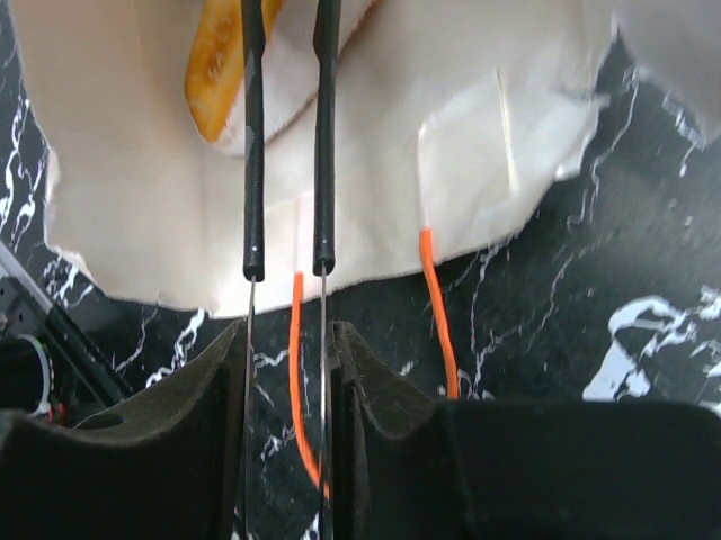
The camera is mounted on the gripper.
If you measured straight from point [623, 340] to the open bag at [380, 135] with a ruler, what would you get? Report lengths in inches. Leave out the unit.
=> 5.1
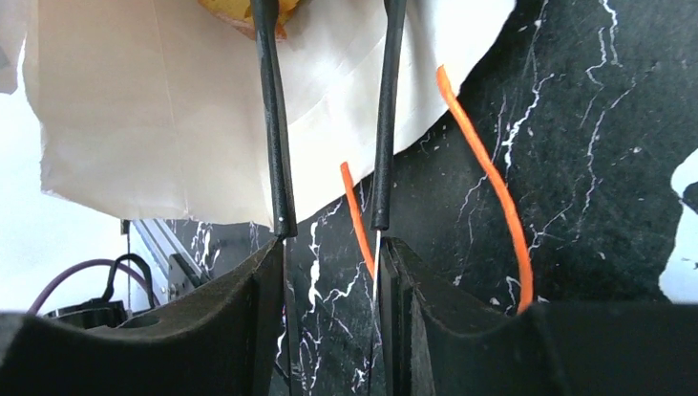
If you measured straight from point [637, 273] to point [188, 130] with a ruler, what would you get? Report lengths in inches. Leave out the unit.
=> 8.1
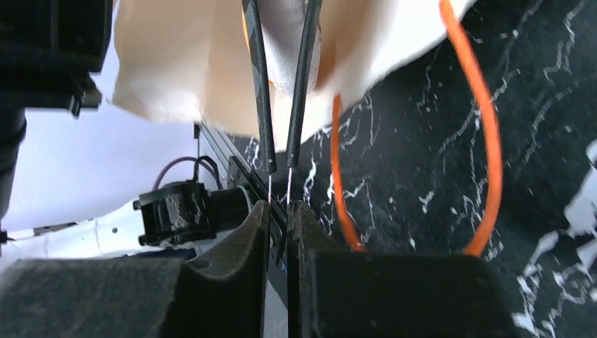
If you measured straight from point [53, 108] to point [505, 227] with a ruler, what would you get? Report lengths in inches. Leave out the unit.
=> 9.6
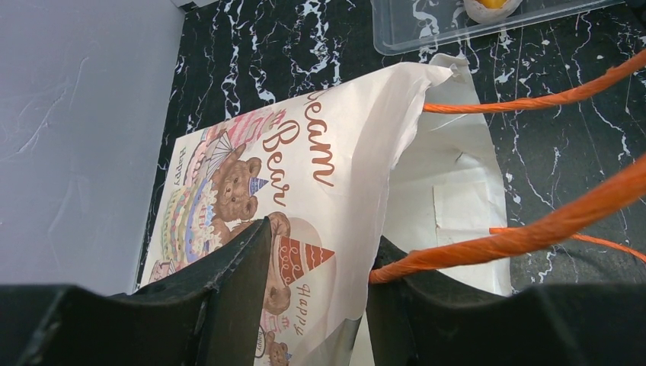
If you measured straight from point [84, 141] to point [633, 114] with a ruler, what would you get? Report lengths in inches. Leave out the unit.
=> 23.3
